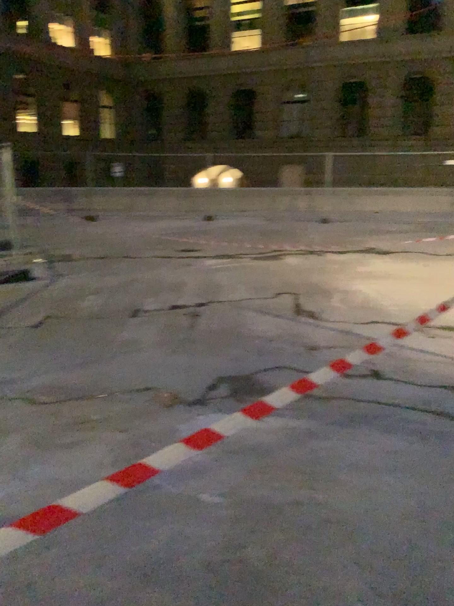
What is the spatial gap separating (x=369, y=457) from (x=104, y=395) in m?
1.90

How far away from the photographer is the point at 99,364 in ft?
13.9

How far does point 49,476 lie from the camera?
8.87 ft

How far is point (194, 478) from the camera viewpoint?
2.70 m

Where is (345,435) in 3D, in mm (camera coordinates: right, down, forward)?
(727, 848, 3062)

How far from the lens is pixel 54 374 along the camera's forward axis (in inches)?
160

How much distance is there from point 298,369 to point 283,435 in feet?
3.72

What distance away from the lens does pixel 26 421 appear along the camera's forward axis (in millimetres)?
3291

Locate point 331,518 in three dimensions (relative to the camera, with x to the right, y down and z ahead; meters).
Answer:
(0.49, 1.04, 2.35)

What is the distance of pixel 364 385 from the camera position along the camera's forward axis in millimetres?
3693

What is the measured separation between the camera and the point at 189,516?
2.38 m

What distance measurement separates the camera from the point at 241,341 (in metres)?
4.75

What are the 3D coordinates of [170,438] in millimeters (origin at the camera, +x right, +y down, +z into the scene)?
(-342, 866, 3074)

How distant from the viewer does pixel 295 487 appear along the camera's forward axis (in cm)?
258

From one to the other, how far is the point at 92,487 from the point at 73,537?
147 cm

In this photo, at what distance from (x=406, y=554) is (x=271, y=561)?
1.87ft

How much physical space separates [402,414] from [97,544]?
2069 mm

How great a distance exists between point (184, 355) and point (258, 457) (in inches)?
67.1
